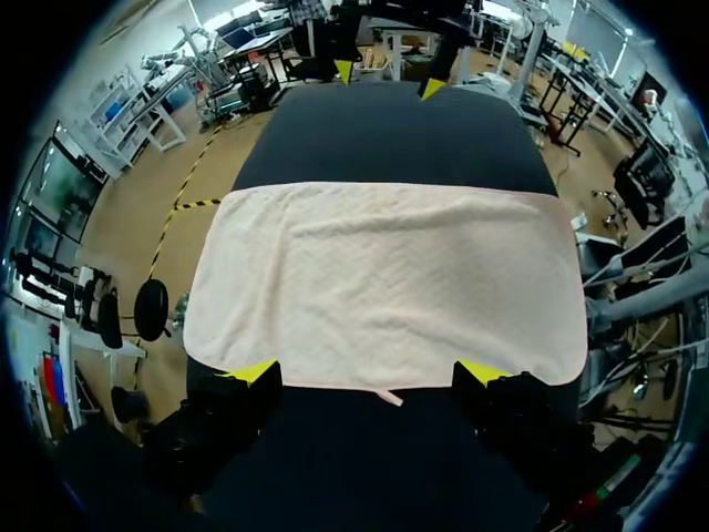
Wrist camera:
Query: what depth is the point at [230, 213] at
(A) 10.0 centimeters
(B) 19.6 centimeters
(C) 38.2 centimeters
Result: (C) 38.2 centimeters
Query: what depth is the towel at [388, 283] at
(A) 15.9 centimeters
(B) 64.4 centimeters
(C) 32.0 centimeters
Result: (C) 32.0 centimeters
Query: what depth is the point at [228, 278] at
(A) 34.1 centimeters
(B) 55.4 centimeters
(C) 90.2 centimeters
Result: (A) 34.1 centimeters
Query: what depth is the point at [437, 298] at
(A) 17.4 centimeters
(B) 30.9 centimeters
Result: (B) 30.9 centimeters
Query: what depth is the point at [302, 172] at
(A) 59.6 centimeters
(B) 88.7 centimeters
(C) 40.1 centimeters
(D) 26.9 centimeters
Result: (C) 40.1 centimeters
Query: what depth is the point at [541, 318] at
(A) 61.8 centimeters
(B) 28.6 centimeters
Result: (B) 28.6 centimeters
